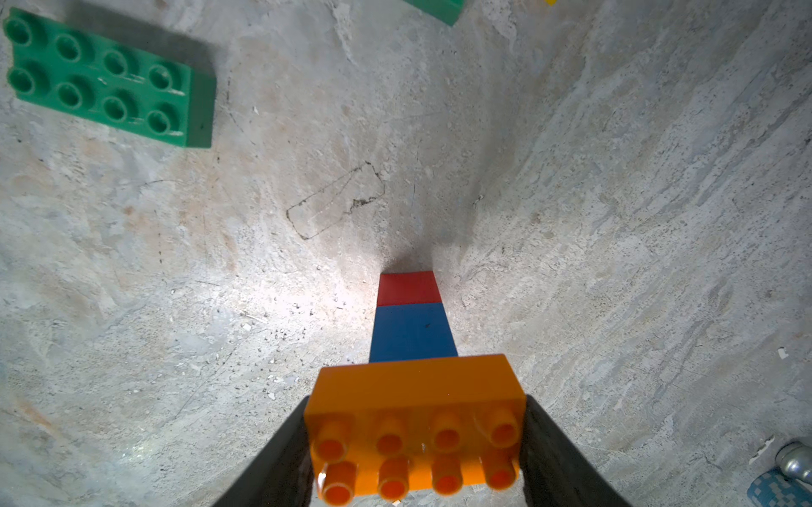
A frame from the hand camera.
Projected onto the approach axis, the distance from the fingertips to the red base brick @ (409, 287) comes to 7 centimeters.
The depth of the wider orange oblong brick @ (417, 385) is 9 centimeters.
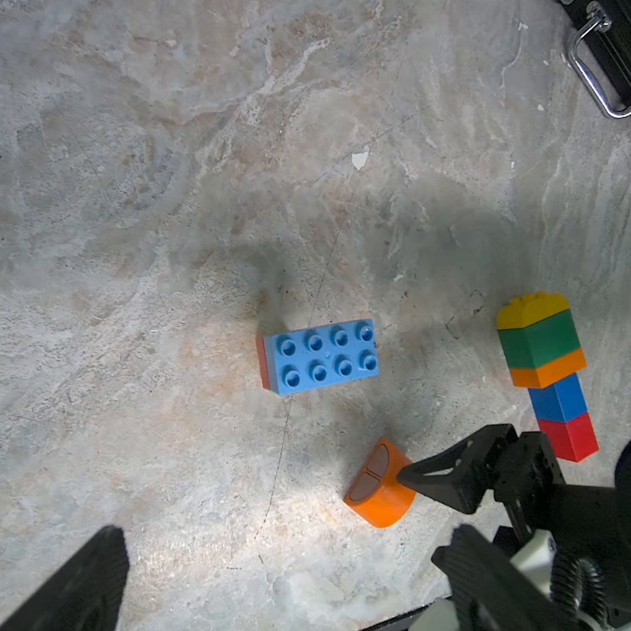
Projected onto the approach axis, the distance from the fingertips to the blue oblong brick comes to 12 centimeters.
